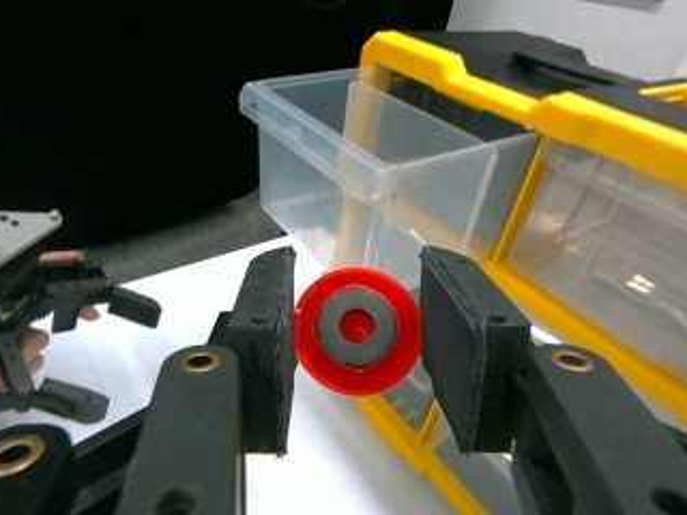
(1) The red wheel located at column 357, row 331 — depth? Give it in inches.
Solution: Approx. 4.3 in
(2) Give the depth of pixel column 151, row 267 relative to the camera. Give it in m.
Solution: Approx. 1.525 m
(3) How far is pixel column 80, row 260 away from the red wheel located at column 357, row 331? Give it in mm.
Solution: Approx. 316 mm
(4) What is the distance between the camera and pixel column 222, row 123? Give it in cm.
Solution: Approx. 147.7 cm
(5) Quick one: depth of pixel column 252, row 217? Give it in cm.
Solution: Approx. 182.3 cm
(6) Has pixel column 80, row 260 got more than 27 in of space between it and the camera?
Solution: No
